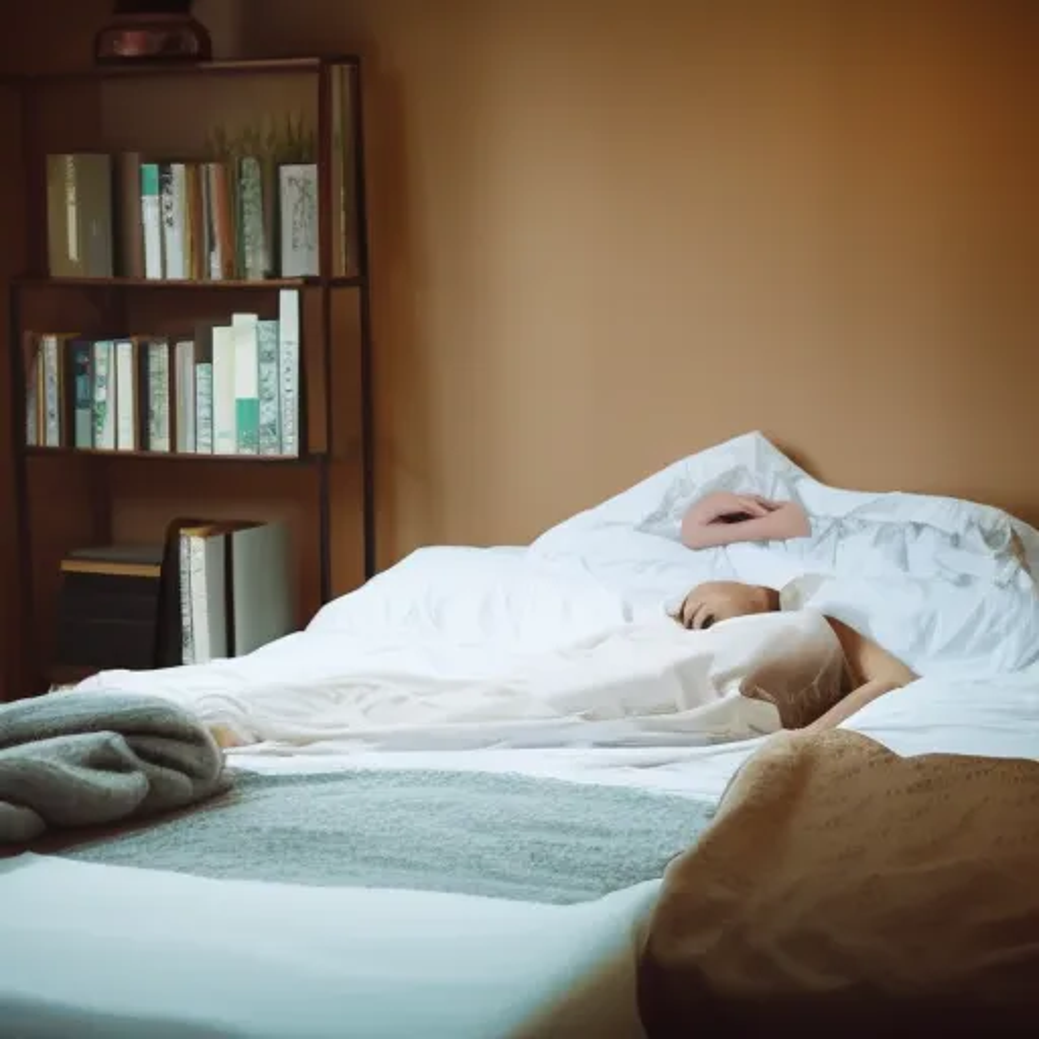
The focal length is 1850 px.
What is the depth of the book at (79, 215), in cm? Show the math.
Edge pixels: (79, 153), (81, 276)
Real size ≈ 27.8 cm
Size in the image = √((81 − 79)² + (276 − 153)²) = 123 px
Distance = focal length × real size / size in the image = 1850 × 27.8 / 123 = 418.1 cm
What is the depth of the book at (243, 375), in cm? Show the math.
Edge pixels: (244, 313), (246, 454)
Real size ≈ 30.4 cm
Size in the image = √((246 − 244)² + (454 − 313)²) = 141 px
Distance = focal length × real size / size in the image = 1850 × 30.4 / 141 = 398.9 cm
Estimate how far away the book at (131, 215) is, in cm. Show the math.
Edge pixels: (127, 151), (130, 278)
Real size ≈ 28.9 cm
Size in the image = √((130 − 127)² + (278 − 151)²) = 127 px
Distance = focal length × real size / size in the image = 1850 × 28.9 / 127 = 421.0 cm
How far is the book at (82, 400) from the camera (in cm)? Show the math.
Edge pixels: (81, 339), (80, 448)
Real size ≈ 24.4 cm
Size in the image = √((81 − 80)² + (448 − 339)²) = 109 px
Distance = focal length × real size / size in the image = 1850 × 24.4 / 109 = 414.1 cm
